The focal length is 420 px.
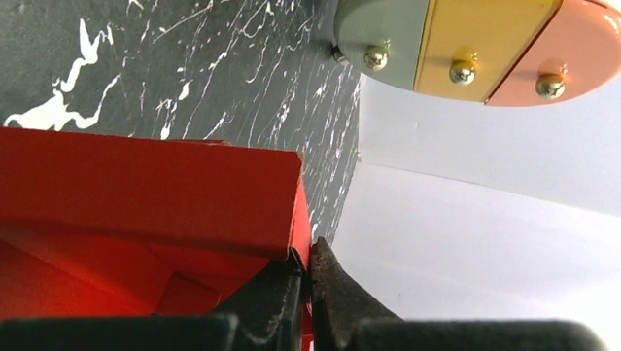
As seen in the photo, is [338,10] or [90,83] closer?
[90,83]

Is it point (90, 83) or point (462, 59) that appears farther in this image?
point (462, 59)

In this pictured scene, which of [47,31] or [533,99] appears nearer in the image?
[47,31]

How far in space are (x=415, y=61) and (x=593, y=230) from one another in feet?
2.345

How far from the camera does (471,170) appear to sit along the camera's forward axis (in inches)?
35.12

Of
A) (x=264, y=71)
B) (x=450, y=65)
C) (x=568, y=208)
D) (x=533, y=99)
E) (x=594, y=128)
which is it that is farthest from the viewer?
(x=568, y=208)

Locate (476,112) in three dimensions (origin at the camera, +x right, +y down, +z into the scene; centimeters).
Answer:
(29.3, -11.1, 74.3)

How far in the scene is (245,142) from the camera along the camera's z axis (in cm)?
27.9

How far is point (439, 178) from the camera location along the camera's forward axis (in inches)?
37.46

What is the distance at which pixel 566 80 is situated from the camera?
0.356 meters

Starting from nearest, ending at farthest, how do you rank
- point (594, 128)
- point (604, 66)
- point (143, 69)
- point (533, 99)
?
point (143, 69) < point (604, 66) < point (533, 99) < point (594, 128)

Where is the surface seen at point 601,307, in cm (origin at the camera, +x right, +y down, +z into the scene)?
(56.0, 25.4, 78.8)

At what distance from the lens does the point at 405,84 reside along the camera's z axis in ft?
1.504

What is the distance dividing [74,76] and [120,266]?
7.6 centimetres

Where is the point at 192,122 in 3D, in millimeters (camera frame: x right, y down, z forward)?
(-57, -26, 207)

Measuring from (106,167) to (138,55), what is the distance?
7.1cm

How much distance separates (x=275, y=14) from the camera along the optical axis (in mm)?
284

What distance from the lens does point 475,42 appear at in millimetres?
332

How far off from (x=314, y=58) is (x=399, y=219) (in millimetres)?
575

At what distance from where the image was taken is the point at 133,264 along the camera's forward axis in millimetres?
175

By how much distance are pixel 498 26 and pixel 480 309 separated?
65.1cm

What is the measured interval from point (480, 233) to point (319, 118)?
1.841ft

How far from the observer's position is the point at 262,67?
283 mm
